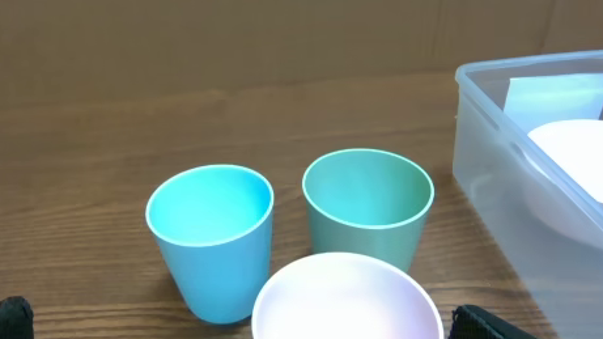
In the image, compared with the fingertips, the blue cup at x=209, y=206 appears higher.
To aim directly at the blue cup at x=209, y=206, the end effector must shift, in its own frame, down.
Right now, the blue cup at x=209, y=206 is 19.6 centimetres from the gripper tips.
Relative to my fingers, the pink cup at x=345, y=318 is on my right.
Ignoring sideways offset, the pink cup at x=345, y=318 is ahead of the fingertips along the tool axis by 9.2 centimetres.
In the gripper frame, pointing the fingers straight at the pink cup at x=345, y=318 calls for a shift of 5.3 centimetres to the right and 9.4 centimetres down.
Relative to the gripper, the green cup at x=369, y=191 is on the right.
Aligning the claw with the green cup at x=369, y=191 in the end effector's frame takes 8.6 centimetres to the right and 7.1 centimetres down.
